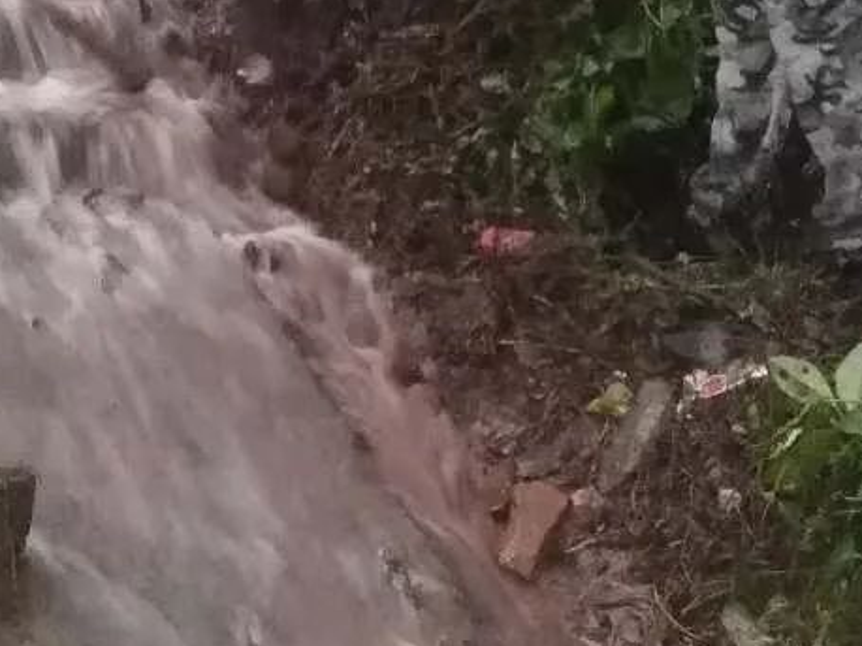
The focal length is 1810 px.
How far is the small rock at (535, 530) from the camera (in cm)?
414.1
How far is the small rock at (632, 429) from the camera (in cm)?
416.0
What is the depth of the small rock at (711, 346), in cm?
425.8
